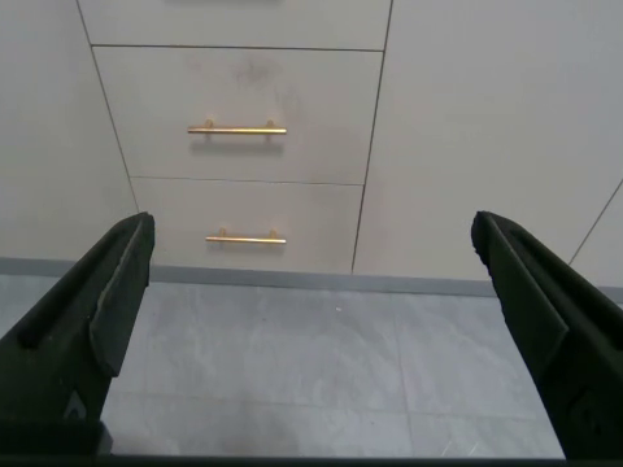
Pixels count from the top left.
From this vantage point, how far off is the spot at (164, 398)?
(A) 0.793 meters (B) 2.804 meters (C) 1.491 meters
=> A
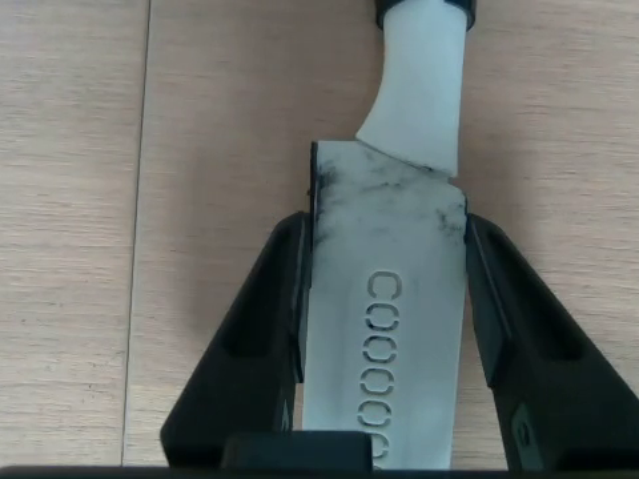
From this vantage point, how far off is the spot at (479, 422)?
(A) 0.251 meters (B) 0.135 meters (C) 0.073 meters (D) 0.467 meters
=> B
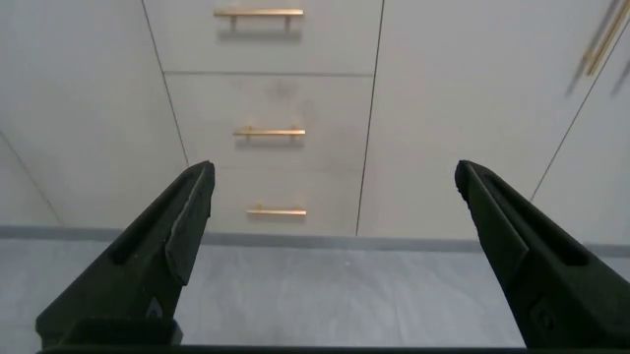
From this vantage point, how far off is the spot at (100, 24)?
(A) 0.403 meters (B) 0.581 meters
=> B
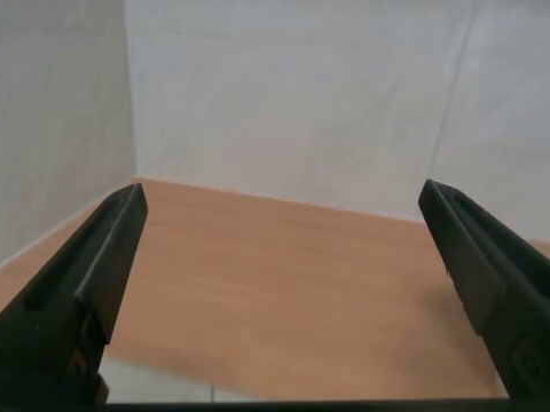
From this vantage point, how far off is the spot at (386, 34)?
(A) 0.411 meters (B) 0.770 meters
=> B
